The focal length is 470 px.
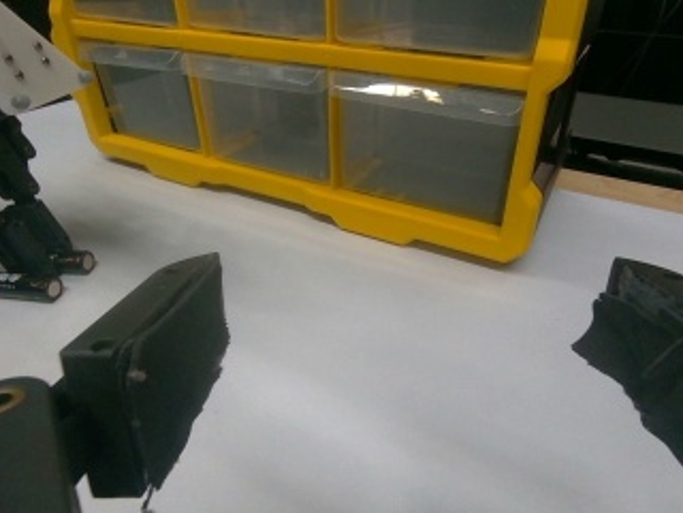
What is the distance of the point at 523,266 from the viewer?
11.34 inches

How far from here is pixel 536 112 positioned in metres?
0.229

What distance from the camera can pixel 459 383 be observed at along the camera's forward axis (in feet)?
0.698

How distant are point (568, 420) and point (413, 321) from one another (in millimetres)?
88

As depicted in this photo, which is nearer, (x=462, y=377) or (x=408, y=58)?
(x=462, y=377)

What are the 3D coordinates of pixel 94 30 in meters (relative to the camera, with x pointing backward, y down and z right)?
(-0.368, -0.175, -0.191)

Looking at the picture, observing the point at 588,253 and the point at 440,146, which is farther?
the point at 588,253

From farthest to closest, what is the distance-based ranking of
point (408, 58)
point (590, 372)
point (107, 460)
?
point (408, 58)
point (590, 372)
point (107, 460)

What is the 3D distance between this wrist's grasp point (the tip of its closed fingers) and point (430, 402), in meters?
0.112

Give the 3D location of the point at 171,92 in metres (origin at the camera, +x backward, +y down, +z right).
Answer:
(-0.369, -0.128, -0.132)

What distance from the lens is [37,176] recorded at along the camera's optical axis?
0.416 meters

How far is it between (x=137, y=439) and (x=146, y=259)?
256 millimetres

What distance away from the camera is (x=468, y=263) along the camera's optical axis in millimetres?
292

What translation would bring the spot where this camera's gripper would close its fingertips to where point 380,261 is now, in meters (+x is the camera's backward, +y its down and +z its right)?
(-0.185, -0.003, 0.011)

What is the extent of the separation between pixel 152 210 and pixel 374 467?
264mm

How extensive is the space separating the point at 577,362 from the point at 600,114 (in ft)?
5.521

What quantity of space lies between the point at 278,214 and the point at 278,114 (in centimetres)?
7.2

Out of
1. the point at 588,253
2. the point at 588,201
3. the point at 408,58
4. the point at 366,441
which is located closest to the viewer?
the point at 366,441

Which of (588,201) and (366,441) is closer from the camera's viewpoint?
(366,441)

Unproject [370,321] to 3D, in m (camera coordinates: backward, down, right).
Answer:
(-0.250, 0.035, 0.016)

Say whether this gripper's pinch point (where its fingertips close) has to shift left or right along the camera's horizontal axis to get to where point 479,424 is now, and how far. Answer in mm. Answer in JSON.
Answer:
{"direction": "right", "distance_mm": 44}

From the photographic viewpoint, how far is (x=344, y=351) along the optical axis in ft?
0.762

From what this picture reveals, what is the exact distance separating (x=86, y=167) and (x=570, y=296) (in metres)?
0.413

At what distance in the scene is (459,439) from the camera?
0.188 metres

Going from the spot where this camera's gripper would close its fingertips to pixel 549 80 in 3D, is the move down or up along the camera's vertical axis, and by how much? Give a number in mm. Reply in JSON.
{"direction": "up", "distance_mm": 91}

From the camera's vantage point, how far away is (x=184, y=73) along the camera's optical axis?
0.334 m

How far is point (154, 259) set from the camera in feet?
0.997
